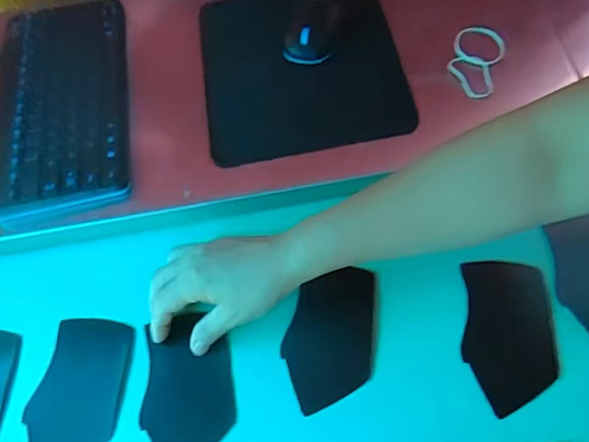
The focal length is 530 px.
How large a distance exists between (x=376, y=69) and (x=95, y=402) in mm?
434

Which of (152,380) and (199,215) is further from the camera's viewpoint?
(199,215)

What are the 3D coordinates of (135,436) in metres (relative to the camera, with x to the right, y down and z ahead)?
(-0.127, 0.174, 0.424)

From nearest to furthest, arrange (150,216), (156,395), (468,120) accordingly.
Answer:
(156,395) → (150,216) → (468,120)

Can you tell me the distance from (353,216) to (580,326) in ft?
0.712

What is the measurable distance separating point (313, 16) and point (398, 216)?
0.956 feet

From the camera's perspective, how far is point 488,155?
0.351 meters

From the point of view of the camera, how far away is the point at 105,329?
48.4cm

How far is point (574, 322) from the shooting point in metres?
0.422

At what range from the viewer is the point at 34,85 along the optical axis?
0.593 m

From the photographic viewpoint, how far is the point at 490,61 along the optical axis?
1.821 ft

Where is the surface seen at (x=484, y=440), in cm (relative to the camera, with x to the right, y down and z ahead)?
(14.7, 16.9, 38.7)

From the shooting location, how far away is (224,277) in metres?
0.410

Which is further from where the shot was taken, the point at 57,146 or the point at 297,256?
the point at 57,146

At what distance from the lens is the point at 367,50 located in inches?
22.99

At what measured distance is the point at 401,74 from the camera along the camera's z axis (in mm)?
591

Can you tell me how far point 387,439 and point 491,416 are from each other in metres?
0.084

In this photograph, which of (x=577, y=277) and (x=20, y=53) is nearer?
(x=577, y=277)

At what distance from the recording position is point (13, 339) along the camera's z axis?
0.500 meters

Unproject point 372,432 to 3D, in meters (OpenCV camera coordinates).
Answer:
(0.062, 0.169, 0.406)

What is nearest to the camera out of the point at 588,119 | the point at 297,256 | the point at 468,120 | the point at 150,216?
the point at 588,119

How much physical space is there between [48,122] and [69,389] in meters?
0.276

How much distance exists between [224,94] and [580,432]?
0.490m
